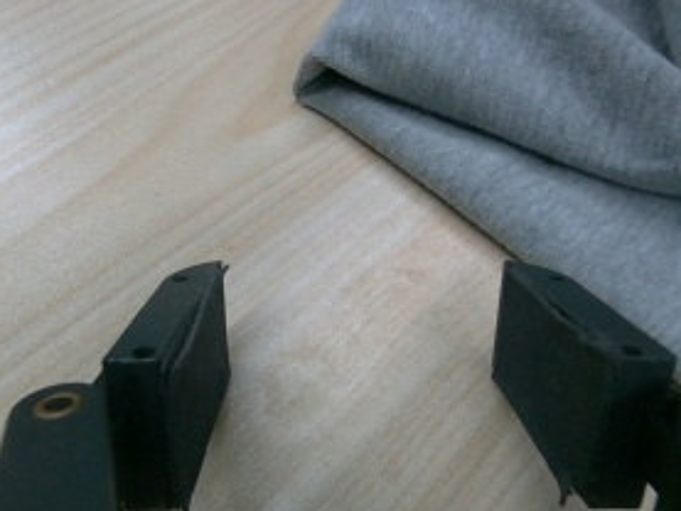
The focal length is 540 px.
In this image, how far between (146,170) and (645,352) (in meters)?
0.117

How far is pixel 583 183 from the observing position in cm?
13.1

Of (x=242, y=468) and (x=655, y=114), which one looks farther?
(x=655, y=114)

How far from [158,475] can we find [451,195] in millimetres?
92

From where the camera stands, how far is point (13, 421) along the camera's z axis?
0.060 m

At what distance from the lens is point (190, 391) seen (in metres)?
0.073

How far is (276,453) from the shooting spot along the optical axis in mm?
100

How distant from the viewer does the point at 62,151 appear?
138 mm

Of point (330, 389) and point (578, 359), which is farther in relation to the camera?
point (330, 389)

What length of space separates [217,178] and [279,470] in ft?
0.240

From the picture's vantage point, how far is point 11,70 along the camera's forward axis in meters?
0.155

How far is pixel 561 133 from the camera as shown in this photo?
0.433 ft

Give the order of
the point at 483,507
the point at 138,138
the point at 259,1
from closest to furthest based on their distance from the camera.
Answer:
the point at 483,507 → the point at 138,138 → the point at 259,1

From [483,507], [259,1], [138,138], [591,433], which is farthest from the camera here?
[259,1]

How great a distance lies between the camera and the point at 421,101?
0.140 meters

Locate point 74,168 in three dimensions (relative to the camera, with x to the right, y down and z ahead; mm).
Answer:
(-69, -23, 136)

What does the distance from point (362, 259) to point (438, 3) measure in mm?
74

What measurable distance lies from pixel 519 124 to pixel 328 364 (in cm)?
7.6

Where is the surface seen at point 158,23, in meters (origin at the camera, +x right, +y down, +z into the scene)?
(-0.058, -0.074, 0.169)

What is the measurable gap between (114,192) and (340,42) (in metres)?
0.071

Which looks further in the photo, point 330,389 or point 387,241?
point 387,241

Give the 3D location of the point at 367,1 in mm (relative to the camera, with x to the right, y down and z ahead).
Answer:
(7, -70, 148)

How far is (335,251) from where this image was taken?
0.125 m
